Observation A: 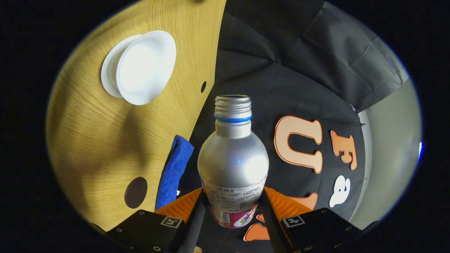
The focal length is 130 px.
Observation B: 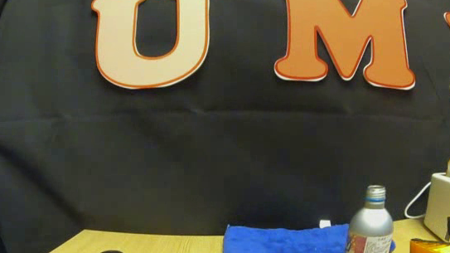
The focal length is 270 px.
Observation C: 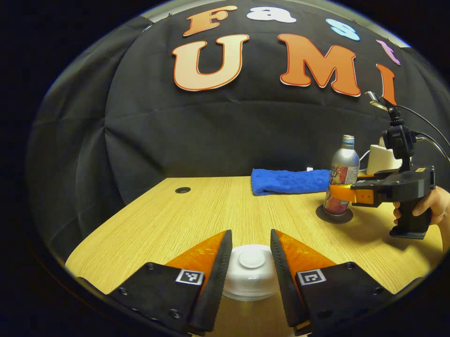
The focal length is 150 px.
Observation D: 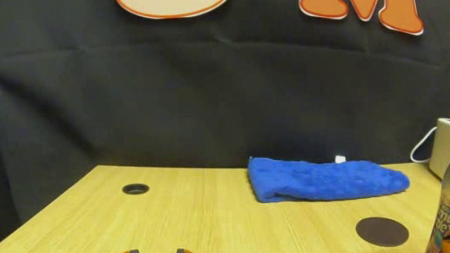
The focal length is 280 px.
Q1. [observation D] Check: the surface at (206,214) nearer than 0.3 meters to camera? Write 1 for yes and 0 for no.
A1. 0

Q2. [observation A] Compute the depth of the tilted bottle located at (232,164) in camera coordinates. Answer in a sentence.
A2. The distance from the camera to the tilted bottle located at (232,164) comes out to 0.081 meters.

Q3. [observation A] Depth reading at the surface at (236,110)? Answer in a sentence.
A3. In camera coordinates, the surface at (236,110) has a depth of 0.081 meters.

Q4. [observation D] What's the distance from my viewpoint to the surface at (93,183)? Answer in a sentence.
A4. The distance from the camera to the surface at (93,183) comes out to 0.535 meters.

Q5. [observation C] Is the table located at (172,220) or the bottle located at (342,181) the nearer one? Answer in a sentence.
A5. Of the two, the table located at (172,220) and the bottle located at (342,181), the one nearest the camera is the bottle.

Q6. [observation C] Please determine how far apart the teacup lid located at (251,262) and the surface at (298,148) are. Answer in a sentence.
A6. The vector from the teacup lid located at (251,262) to the surface at (298,148) has a length of 0.530 meters.

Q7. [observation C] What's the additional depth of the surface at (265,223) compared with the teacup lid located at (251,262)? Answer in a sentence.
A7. Depth-wise, the surface at (265,223) exceeds the teacup lid located at (251,262) by 0.178 meters.

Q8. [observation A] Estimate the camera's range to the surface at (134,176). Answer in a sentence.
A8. The estimated depth of the surface at (134,176) from the camera is 0.210 meters.

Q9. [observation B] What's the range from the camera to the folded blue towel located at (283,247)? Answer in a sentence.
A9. The range from the camera to the folded blue towel located at (283,247) is 0.452 meters.

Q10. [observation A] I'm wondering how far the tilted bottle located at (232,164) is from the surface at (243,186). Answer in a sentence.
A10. The surface at (243,186) and the tilted bottle located at (232,164) sit about 0.022 meters from each other.

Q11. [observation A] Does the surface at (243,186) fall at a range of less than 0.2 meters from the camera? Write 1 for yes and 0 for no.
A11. 1

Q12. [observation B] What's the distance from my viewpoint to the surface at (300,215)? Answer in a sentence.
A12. In camera coordinates, the surface at (300,215) has a depth of 0.585 meters.

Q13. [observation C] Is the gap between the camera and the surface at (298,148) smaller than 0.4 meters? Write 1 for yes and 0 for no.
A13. 0

